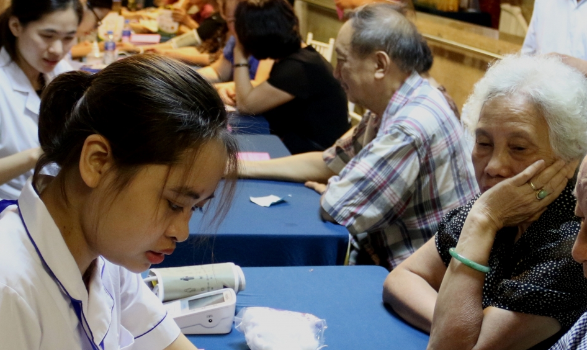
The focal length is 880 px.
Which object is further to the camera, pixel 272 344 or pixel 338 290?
pixel 338 290

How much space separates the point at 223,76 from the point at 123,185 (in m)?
4.99

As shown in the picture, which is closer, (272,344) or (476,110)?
(272,344)

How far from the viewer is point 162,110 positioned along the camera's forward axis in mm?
1264

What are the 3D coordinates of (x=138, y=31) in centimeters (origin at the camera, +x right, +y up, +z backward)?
(-147, 136, -865)

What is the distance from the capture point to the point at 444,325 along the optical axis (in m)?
1.84

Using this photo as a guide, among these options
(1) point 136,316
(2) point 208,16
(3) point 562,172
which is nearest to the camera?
(1) point 136,316

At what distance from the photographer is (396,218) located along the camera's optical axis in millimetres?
2934

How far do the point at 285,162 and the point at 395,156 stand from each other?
813 mm

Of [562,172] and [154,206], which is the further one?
[562,172]

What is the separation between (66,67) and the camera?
4079 millimetres

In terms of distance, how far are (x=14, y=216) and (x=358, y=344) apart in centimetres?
90

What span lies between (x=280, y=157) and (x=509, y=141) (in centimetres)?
188

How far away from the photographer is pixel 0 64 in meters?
3.18

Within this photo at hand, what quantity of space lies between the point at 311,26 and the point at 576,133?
9.14 m

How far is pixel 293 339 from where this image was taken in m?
1.79

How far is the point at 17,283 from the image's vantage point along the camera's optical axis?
118 cm

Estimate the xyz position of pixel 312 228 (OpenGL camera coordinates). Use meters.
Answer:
(0.06, -0.17, -2.87)

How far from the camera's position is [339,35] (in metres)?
3.31

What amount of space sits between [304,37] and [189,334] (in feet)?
30.1

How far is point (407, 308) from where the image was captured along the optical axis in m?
2.07

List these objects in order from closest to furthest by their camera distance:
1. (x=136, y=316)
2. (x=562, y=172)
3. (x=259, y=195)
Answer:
(x=136, y=316), (x=562, y=172), (x=259, y=195)

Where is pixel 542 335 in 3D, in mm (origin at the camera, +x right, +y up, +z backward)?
(538, -346, -1862)
